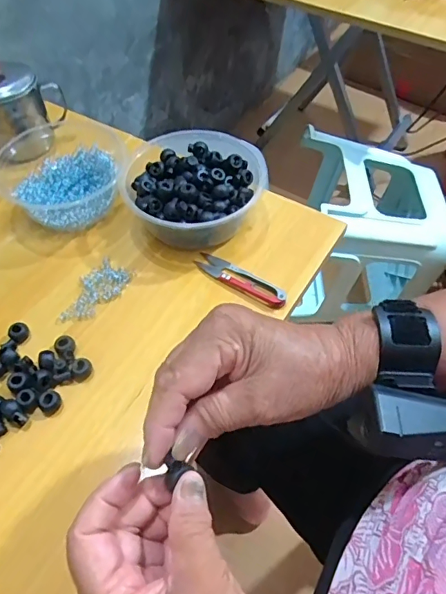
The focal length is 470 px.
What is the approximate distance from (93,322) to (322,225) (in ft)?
0.861

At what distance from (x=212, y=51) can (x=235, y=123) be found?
0.238 m

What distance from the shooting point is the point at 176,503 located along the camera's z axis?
0.827 ft

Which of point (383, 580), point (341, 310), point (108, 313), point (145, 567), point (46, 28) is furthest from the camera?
point (341, 310)

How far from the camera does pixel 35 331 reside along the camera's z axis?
42.9cm

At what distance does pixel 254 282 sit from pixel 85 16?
62.7cm

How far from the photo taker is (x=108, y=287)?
0.457 m

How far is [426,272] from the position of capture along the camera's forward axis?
2.888 ft

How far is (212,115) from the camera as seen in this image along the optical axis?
48.27 inches

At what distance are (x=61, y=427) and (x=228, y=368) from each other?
195 mm

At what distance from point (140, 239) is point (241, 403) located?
0.281 m

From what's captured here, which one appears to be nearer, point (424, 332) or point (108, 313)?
point (424, 332)

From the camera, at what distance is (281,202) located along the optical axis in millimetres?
522

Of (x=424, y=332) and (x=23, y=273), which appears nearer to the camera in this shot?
(x=424, y=332)

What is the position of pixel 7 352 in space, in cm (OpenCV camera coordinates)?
(-18.4, 4.7, 40.3)

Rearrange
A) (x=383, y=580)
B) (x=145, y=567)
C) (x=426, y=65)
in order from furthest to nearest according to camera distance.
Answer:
(x=426, y=65) → (x=145, y=567) → (x=383, y=580)

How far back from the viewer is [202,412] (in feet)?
0.850

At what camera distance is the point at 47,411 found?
15.15 inches

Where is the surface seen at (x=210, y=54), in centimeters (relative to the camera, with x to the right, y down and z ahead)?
(-3.0, -56.6, 110.0)

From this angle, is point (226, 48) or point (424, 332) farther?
point (226, 48)

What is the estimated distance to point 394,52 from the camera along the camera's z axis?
1.308 m

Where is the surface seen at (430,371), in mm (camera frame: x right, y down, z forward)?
(120, 43, 273)

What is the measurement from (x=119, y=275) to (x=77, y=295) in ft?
0.145
